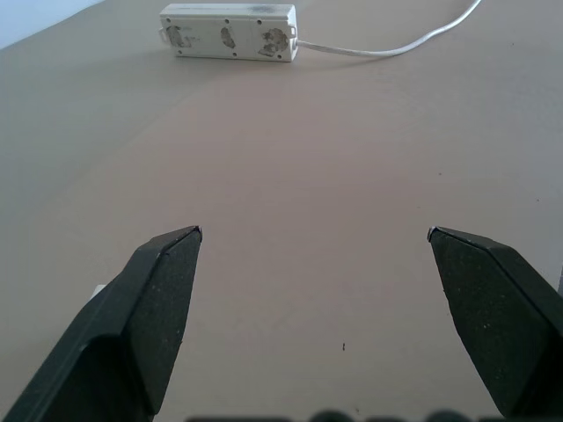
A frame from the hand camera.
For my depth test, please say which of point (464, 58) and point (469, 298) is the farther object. Point (464, 58).
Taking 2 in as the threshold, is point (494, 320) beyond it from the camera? Yes.
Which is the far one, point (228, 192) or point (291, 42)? Point (291, 42).
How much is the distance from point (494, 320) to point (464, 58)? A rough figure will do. 16 in.
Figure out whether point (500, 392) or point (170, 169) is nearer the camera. Point (500, 392).
